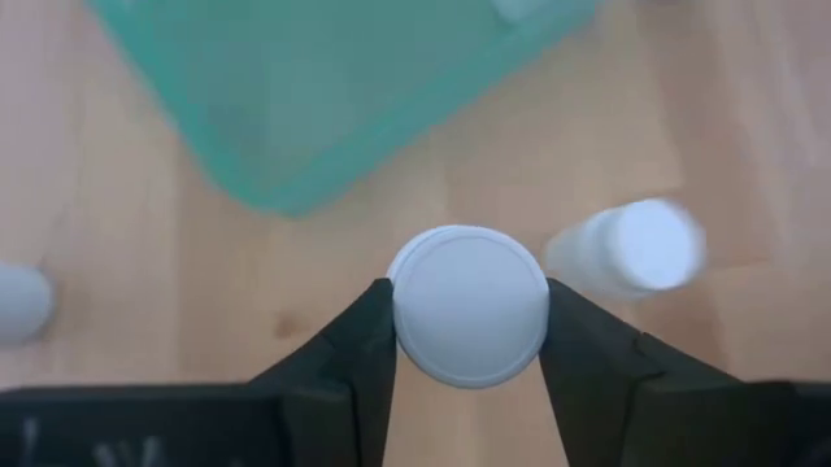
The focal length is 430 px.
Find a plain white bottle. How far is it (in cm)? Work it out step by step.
Pixel: (630, 254)
Opposite edges: (612, 209), (639, 299)
Size in pixels = sqrt((639 - 612)**2 + (299 - 209)**2) = 94 px
Real size ~ 3.7 cm
Depth = focal length * real size / size in pixels = 430 * 3.7 / 94 = 16.9 cm
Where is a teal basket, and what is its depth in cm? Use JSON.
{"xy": [301, 84], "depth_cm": 23.8}
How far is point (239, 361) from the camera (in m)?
0.20
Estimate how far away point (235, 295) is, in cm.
21.1
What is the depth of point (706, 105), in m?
0.26
